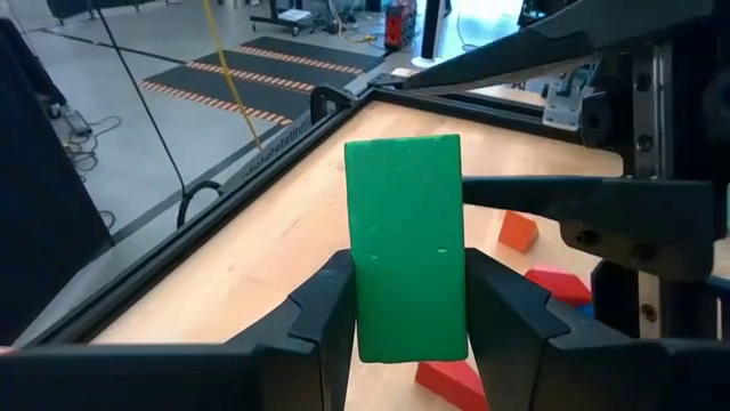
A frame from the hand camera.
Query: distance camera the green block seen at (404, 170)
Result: 3.8 inches
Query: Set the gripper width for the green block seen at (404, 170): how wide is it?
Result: 1.2 inches
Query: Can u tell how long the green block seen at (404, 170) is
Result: 2.3 inches
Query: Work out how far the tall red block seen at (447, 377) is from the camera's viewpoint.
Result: 9.6 inches
